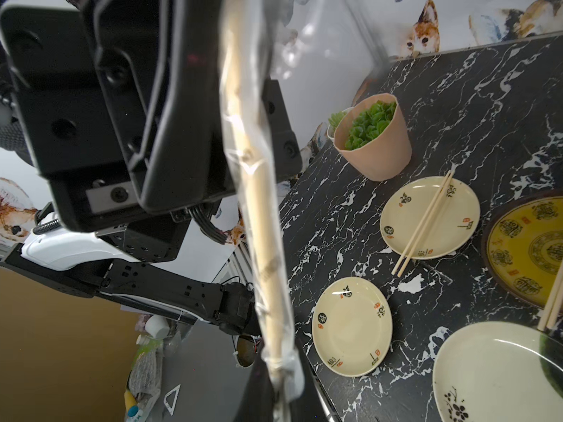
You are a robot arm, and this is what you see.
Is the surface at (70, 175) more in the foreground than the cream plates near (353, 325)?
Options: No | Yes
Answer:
Yes
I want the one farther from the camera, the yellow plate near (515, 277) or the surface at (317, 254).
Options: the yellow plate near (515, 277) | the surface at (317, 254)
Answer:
the surface at (317, 254)
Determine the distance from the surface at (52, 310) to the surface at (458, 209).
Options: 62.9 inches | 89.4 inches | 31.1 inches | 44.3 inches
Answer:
44.3 inches
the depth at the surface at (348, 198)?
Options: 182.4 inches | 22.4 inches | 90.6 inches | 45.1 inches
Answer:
22.4 inches
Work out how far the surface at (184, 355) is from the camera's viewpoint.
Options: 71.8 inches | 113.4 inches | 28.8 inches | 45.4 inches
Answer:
28.8 inches
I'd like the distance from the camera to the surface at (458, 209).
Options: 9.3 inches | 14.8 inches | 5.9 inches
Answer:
14.8 inches
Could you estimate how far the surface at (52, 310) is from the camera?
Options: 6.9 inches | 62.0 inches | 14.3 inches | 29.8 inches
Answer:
29.8 inches
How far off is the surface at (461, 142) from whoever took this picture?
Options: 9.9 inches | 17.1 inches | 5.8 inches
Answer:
17.1 inches
